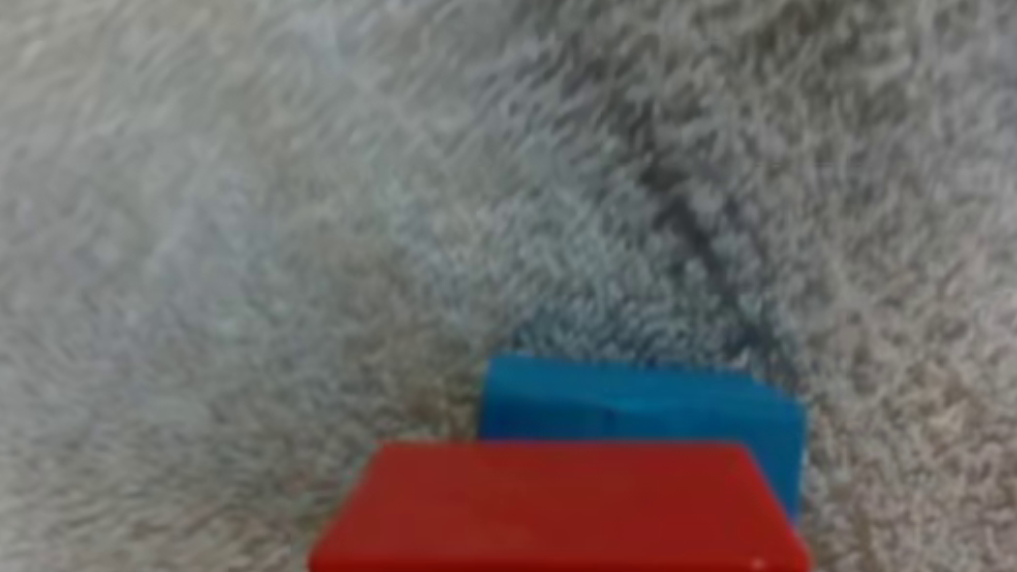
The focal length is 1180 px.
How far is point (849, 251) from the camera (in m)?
0.18
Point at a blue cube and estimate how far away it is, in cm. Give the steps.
Pixel: (539, 400)
Edge pixels: (488, 372), (802, 456)
Size in the image = sqrt((802 - 488)**2 + (456 - 372)**2) = 325 px
Actual size ~ 4.3 cm
Distance from the camera = focal length * actual size / size in the image = 1180 * 4.3 / 325 = 15.6 cm
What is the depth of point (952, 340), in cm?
17.8
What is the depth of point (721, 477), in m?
0.12
